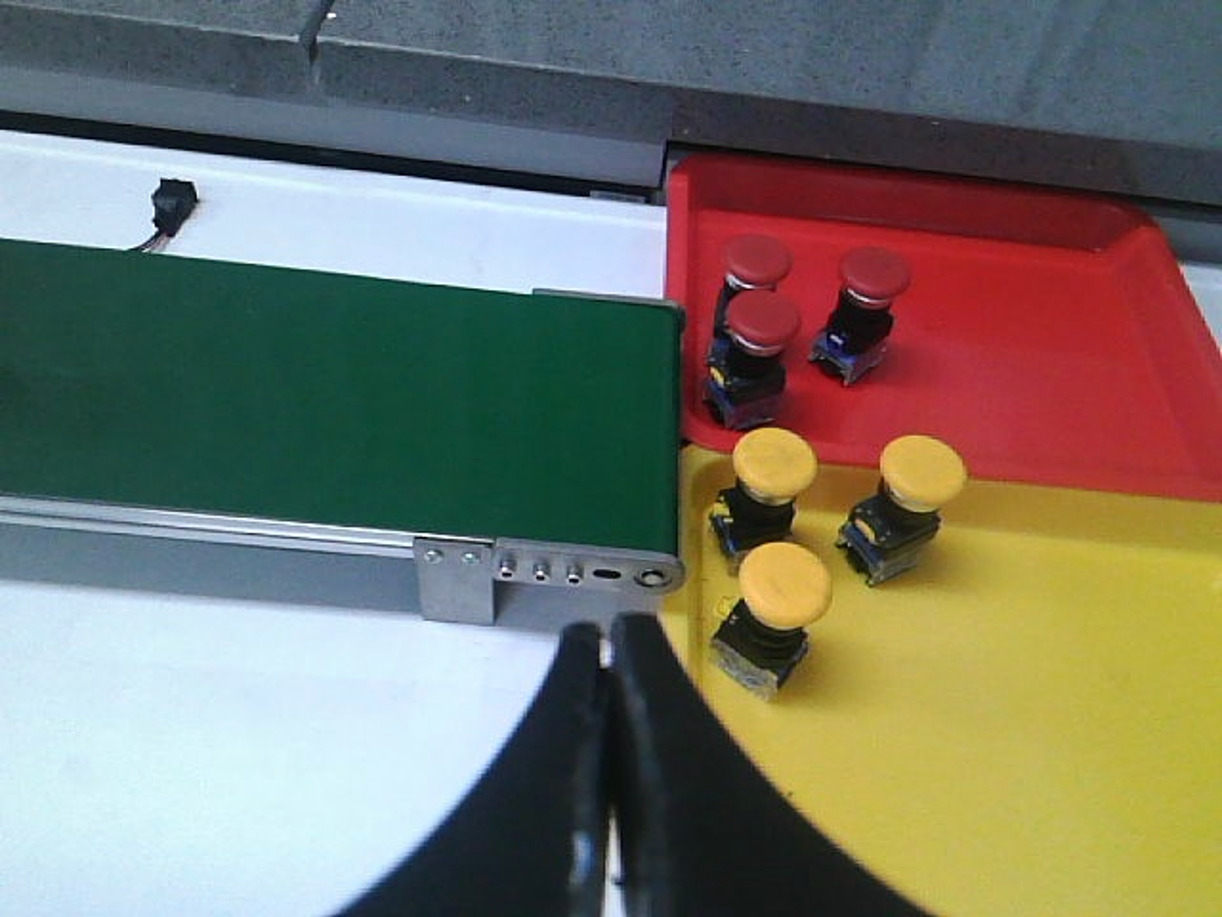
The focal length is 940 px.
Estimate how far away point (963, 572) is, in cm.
48.1
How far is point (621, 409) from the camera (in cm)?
44.1
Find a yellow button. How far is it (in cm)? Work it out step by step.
Position in the image: (783, 577)
Opposite edges: (739, 586), (829, 586)
Apparent span = 829 - 739 = 90 px
True span: about 3.6 cm
Depth = focal length * true span / apparent span = 940 * 3.6 / 90 = 37.6 cm
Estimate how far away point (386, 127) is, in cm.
62.1
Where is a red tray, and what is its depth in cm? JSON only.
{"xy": [1051, 344], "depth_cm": 59.0}
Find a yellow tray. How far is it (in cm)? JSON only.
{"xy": [995, 725], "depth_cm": 42.8}
